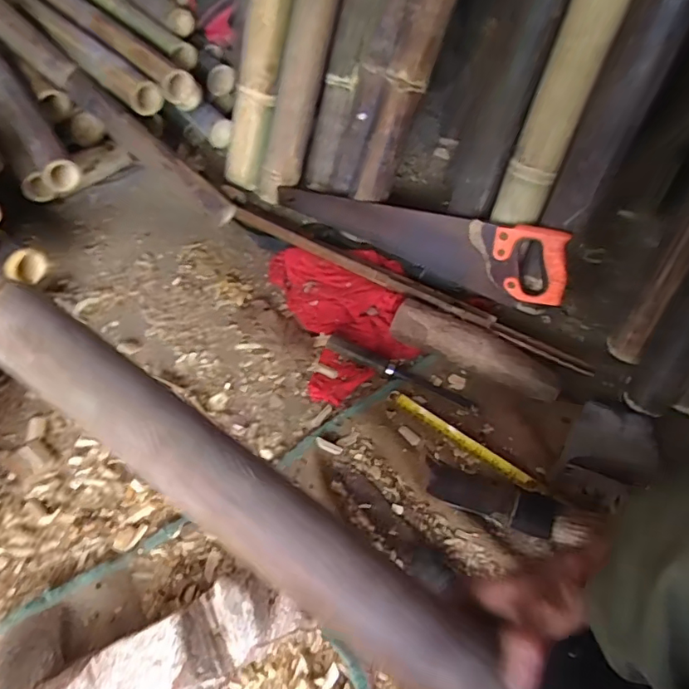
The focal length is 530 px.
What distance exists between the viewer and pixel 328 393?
0.738 m

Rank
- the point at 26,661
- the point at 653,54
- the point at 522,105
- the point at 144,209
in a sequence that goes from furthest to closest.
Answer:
the point at 144,209 > the point at 522,105 > the point at 653,54 > the point at 26,661

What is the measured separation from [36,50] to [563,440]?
3.499 ft

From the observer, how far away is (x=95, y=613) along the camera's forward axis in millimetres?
557

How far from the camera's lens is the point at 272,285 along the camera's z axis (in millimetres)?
868

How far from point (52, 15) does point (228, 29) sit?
0.313 metres

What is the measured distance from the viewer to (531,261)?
0.788m

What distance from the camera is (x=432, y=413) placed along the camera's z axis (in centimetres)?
73.3

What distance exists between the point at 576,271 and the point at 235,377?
60.9cm

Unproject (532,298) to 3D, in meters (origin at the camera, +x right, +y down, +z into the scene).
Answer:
(0.286, -0.070, 0.800)

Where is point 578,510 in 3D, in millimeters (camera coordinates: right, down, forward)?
(279, 198, 627)

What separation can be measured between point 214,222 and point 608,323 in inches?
26.97

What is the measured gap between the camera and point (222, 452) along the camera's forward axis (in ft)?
1.380

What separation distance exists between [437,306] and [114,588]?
547mm

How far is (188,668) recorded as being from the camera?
493 millimetres

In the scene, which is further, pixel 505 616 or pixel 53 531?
pixel 53 531

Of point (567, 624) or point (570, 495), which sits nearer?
point (567, 624)

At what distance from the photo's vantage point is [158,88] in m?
0.857

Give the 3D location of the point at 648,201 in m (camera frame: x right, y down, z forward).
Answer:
(0.542, -0.255, 0.936)

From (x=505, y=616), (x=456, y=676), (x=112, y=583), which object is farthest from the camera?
(x=112, y=583)

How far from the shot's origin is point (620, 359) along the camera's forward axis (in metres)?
0.789

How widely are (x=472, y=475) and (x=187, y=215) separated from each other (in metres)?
0.651

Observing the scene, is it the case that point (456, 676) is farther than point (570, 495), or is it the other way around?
point (570, 495)
